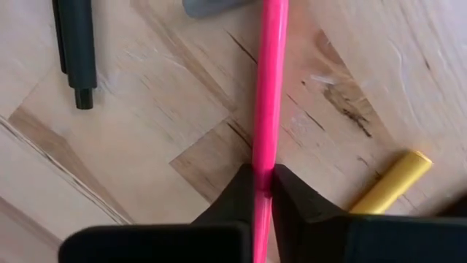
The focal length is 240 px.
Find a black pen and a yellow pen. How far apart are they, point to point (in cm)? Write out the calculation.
Black pen: at (76, 47), depth: about 8.6 cm
Yellow pen: at (390, 183), depth: about 10.2 cm
Offset in the image plane: about 13.7 cm
Depth offset = 10.2 - 8.6 = 1.6 cm
Total distance = sqrt(offset in the image plane^2 + depth offset^2) = sqrt(13.7^2 + 1.6^2) = 13.8 cm
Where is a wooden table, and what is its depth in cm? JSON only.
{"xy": [147, 124], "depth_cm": 10.3}
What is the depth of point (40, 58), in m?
0.095
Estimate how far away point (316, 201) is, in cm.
6.7
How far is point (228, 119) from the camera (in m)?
0.100
